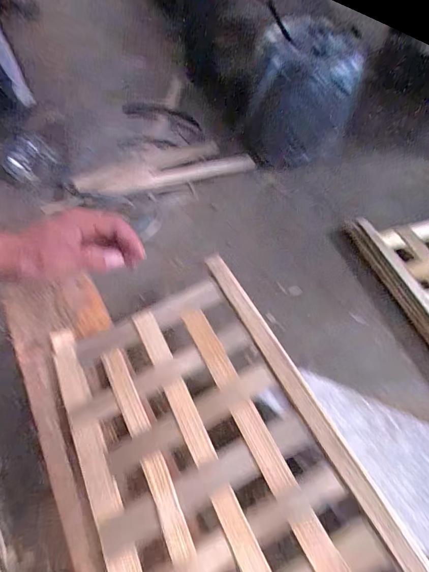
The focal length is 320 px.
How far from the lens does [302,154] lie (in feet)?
1.995

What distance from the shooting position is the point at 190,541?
0.272 metres

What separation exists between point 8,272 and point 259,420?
0.281m

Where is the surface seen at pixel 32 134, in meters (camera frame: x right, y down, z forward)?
(-0.334, -0.277, 0.591)

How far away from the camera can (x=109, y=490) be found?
0.989 feet

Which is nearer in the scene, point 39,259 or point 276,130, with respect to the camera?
point 39,259

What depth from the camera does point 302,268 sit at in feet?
1.594

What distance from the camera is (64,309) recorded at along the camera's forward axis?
41.0cm

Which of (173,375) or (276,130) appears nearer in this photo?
(173,375)

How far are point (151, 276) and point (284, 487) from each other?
341mm

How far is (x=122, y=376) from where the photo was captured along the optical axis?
357mm

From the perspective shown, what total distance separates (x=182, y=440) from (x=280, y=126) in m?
0.543

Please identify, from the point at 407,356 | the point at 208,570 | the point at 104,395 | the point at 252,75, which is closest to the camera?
the point at 208,570

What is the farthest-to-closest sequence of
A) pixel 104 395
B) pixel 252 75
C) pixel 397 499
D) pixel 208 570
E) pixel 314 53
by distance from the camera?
pixel 252 75 > pixel 314 53 > pixel 104 395 > pixel 397 499 > pixel 208 570

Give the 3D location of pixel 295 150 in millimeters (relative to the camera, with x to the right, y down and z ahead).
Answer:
(152, -254, 603)

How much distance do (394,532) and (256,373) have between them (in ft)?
0.564

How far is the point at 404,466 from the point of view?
0.994 ft

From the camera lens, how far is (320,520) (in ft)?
0.900

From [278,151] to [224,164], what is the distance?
0.343ft

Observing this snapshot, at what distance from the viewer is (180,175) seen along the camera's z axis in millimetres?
604

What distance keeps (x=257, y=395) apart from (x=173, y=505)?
124 mm

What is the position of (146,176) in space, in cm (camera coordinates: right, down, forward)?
(-12.4, -19.9, 58.4)

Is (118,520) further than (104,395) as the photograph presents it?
No
